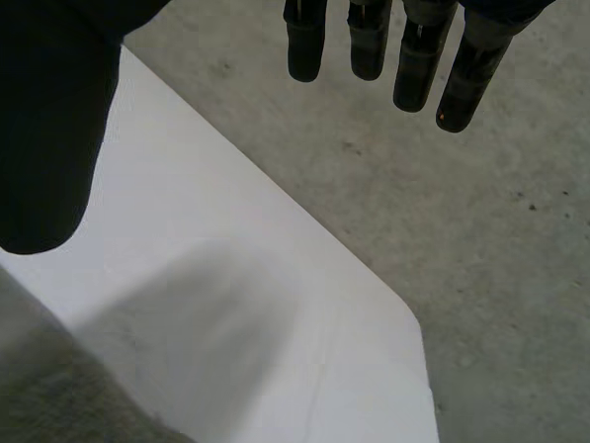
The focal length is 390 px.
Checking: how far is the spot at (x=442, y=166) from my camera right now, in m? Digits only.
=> 0.514
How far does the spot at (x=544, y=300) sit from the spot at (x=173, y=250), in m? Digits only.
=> 0.500
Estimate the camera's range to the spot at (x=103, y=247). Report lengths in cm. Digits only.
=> 23.3
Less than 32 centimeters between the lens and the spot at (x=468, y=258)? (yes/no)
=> no
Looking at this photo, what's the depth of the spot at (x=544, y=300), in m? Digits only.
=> 0.528
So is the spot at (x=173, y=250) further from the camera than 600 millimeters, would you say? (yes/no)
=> no
